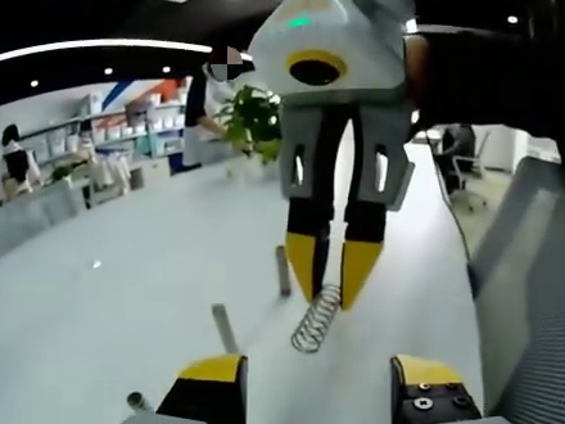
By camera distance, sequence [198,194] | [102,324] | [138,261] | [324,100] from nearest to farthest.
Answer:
[324,100] < [102,324] < [138,261] < [198,194]

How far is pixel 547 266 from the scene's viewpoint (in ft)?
0.497

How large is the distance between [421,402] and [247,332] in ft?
0.675

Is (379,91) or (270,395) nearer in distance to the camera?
(379,91)

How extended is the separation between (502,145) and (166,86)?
20.238 ft

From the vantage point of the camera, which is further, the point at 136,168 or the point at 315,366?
the point at 136,168

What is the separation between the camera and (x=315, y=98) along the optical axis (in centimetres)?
15.3

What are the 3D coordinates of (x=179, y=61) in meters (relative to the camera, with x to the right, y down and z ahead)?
(-2.084, -2.884, 4.393)

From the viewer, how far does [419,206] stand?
527 millimetres

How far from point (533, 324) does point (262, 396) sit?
0.770 feet

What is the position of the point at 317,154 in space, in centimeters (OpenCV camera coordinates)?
(2.1, -3.5, 16.3)

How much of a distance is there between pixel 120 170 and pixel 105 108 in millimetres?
2501

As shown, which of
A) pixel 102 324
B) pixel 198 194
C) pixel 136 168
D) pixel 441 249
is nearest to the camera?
pixel 102 324

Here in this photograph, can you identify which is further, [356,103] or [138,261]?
[138,261]

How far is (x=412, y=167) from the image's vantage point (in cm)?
13.8

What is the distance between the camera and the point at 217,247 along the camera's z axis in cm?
43.7

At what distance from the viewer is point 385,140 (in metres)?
0.141

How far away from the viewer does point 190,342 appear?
0.232 m

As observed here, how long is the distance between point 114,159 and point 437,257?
294.6cm

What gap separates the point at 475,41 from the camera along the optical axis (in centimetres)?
15.7

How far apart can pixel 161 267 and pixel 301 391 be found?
11.82 inches

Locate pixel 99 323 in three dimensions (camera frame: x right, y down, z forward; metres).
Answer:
(-0.235, 0.129, 0.262)

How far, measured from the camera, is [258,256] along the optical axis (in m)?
0.392
